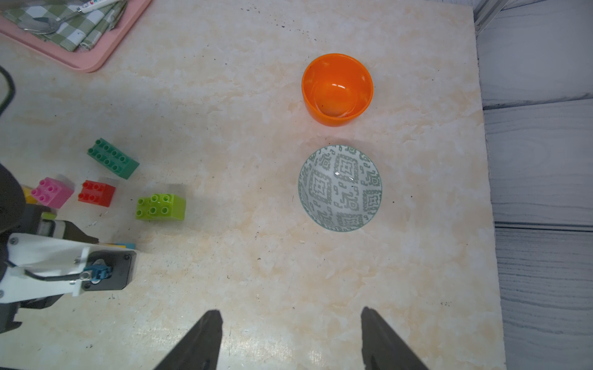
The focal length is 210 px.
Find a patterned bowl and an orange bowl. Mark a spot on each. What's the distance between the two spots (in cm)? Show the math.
Patterned bowl: pixel (340, 188), depth ≈ 33.4 cm
Orange bowl: pixel (337, 89), depth ≈ 37.7 cm
Difference in the image plane ≈ 17.0 cm
Depth difference = 37.7 - 33.4 = 4.3 cm
Total distance = √(difference in the image plane² + depth difference²) = √(17.0² + 4.3²) = 17.5 cm
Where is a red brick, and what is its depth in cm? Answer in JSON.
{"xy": [95, 193], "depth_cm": 31.5}
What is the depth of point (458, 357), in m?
0.311
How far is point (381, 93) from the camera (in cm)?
41.0
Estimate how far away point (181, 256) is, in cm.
31.7
